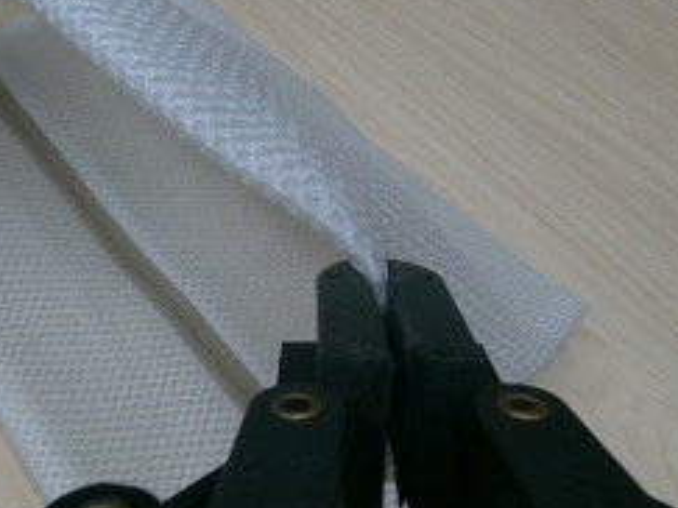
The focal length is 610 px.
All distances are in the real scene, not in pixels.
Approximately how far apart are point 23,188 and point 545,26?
284 millimetres

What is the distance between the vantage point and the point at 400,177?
0.288m

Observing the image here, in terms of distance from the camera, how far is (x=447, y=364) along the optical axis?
3.05 inches

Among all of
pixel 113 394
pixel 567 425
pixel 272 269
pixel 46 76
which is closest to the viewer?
pixel 567 425

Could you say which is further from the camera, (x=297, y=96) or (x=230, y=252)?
(x=297, y=96)

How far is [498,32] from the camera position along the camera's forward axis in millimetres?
337

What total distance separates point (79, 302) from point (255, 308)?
73 millimetres

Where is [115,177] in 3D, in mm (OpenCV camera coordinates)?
(-103, -35, 278)

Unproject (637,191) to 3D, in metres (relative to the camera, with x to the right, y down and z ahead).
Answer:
(0.143, -0.030, 0.295)

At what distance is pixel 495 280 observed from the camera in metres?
0.264

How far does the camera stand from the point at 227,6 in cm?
33.3

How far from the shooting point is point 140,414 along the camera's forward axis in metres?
0.231

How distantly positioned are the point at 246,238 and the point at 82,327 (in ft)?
0.256

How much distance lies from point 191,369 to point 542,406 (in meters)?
0.189

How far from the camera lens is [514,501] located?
0.061 meters

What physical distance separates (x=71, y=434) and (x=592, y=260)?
0.760 ft

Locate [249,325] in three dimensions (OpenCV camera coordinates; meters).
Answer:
(-0.037, 0.030, 0.250)

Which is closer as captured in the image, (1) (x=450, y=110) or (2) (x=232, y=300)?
(2) (x=232, y=300)

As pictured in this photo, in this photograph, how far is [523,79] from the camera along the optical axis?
0.323 metres

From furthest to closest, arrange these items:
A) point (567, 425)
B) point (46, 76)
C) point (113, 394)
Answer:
point (46, 76)
point (113, 394)
point (567, 425)

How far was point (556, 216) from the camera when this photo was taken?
0.937 feet

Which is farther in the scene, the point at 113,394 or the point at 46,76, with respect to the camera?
the point at 46,76
